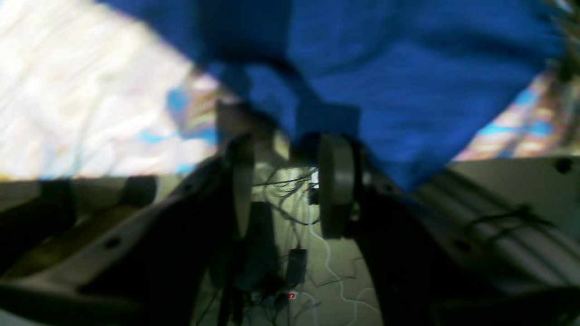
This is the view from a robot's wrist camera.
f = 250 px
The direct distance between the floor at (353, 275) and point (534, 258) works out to 48.0 in.
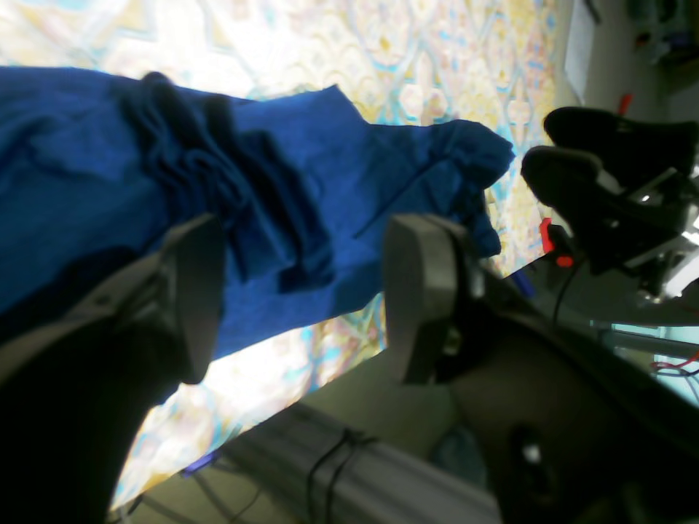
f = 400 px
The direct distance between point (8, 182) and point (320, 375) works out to 8.9 in.
